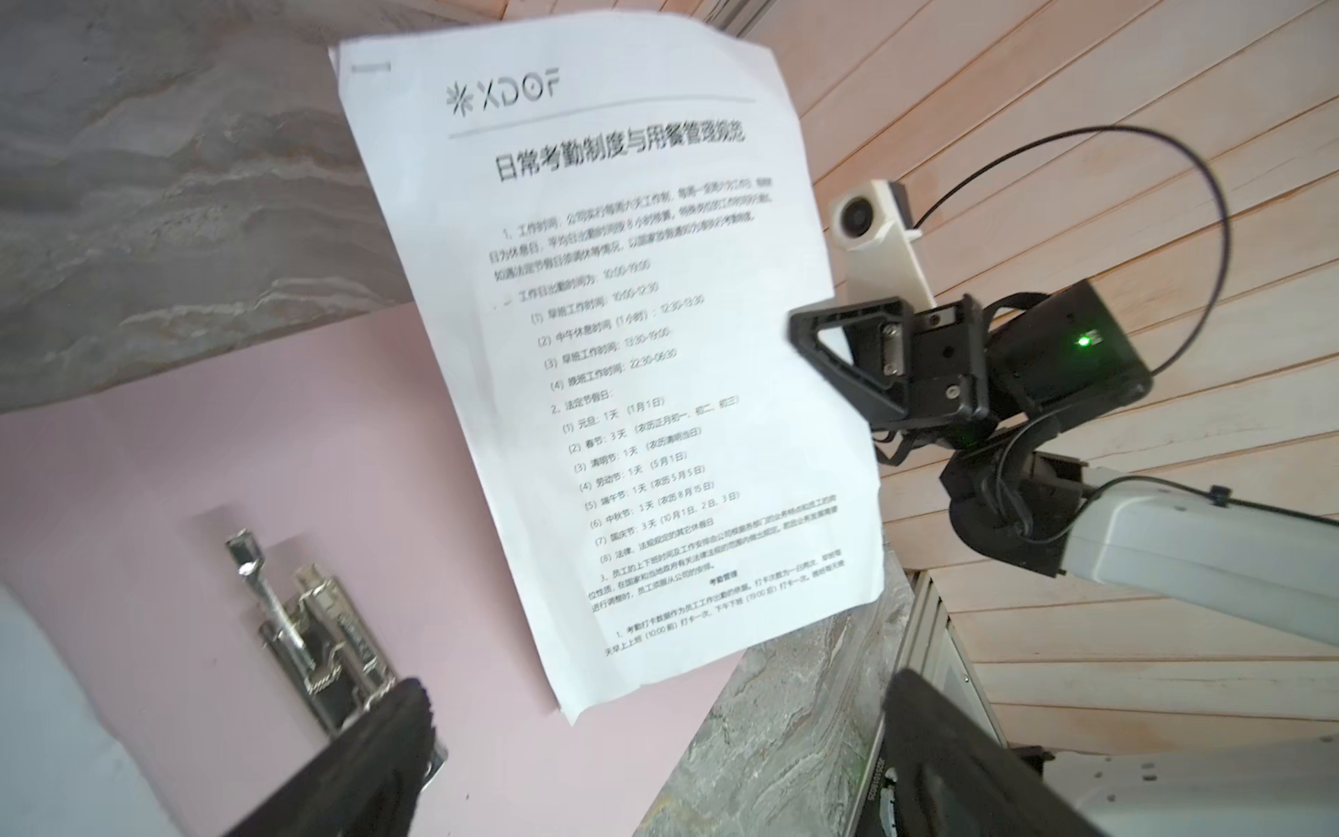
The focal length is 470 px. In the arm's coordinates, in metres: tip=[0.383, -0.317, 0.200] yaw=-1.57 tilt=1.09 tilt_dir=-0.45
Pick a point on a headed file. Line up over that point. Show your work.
Headed file: pixel (623, 347)
Going straight down, the gripper lands at: (402, 691)
Error right in the image ≈ 0.036 m
Error up in the image ≈ 0.132 m
Image right, in the arm's axes = (cos(yaw), sin(yaw)) = (cos(-1.57), sin(-1.57)) = (0.001, -1.000)
Image up, in the arm's axes = (-sin(yaw), cos(yaw)) = (1.000, 0.001)
Move = error right * image right + error up * image up = 0.036 * (0.001, -1.000) + 0.132 * (1.000, 0.001) = (0.132, -0.036) m
New position = tip + move = (0.383, -0.317) + (0.132, -0.036) = (0.515, -0.353) m
Length of the move = sqrt(0.132^2 + (-0.036)^2) = 0.137 m
Lined up already (within 0.02 m)? 0.137 >= 0.02, so no
